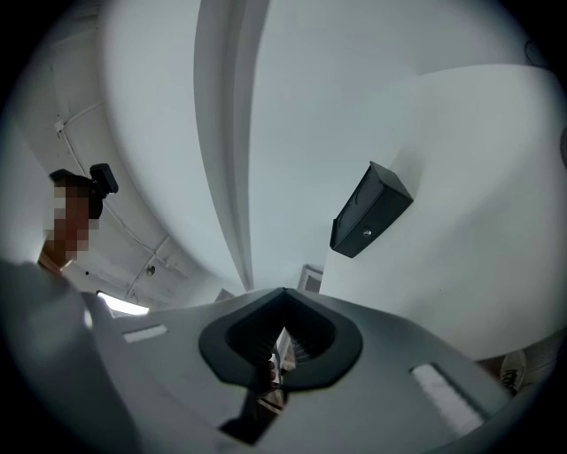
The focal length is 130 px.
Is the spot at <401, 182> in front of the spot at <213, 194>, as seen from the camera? Yes
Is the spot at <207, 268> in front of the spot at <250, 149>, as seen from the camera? No
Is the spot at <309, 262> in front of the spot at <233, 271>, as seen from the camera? Yes
